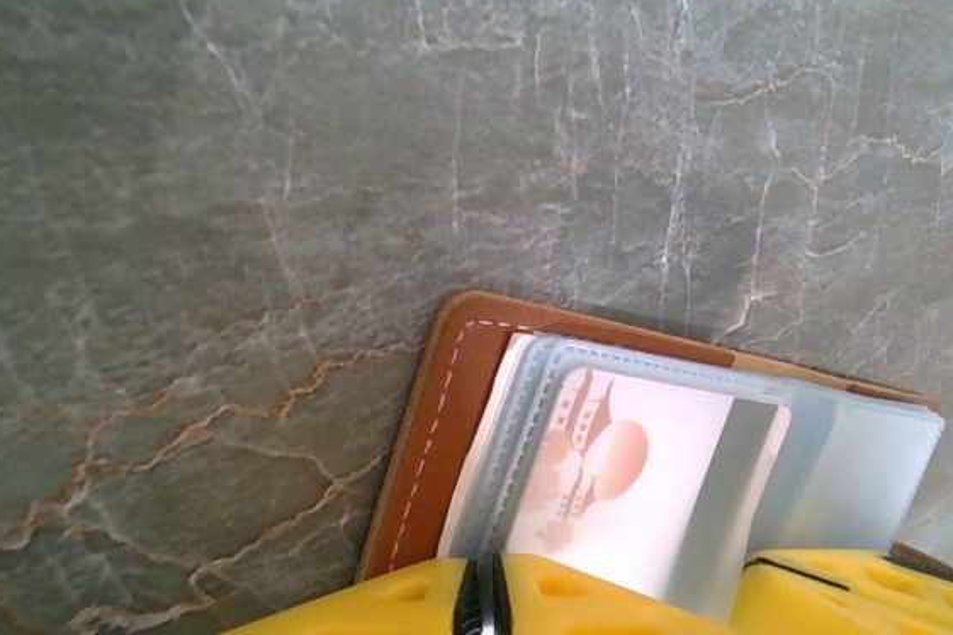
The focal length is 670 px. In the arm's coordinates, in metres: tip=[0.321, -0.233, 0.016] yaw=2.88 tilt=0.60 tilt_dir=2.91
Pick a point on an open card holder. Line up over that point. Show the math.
Open card holder: pixel (420, 438)
Going straight down, the gripper lands at: (454, 557)
Error right in the image ≈ -0.006 m
Error up in the image ≈ 0.025 m
Image right, in the arm's axes = (cos(yaw), sin(yaw)) = (cos(2.88), sin(2.88)) = (-0.966, 0.259)
Image up, in the arm's axes = (-sin(yaw), cos(yaw)) = (-0.259, -0.966)
Move = error right · image right + error up · image up = -0.006 · (-0.966, 0.259) + 0.025 · (-0.259, -0.966) = (-0.001, -0.026) m
New position = tip + move = (0.321, -0.233) + (-0.001, -0.026) = (0.320, -0.259) m
Distance to move = √((-0.001)² + (-0.026)²) = 0.026 m
Lined up to begin with (within 0.02 m)? 0.026 ≥ 0.02, so no
